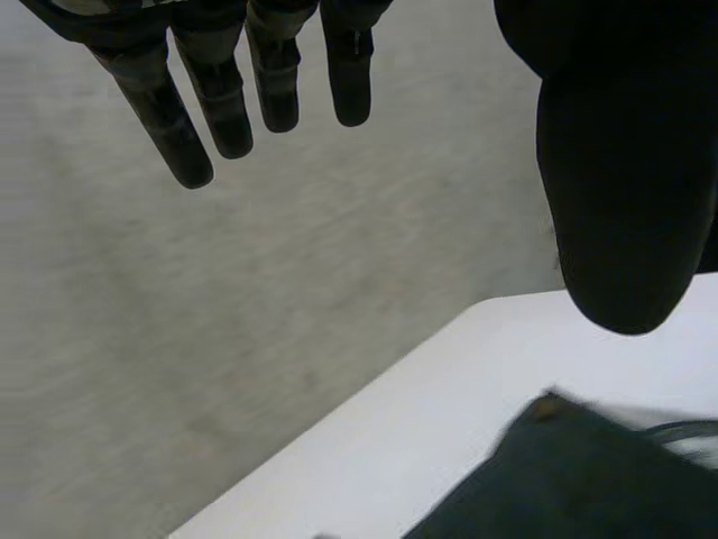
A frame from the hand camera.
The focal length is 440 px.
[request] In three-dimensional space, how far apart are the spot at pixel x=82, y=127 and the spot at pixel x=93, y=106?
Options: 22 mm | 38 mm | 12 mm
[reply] 38 mm
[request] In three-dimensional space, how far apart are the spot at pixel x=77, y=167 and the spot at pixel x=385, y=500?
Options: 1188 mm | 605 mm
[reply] 605 mm
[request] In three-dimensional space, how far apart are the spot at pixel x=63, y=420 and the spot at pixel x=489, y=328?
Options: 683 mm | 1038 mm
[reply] 683 mm
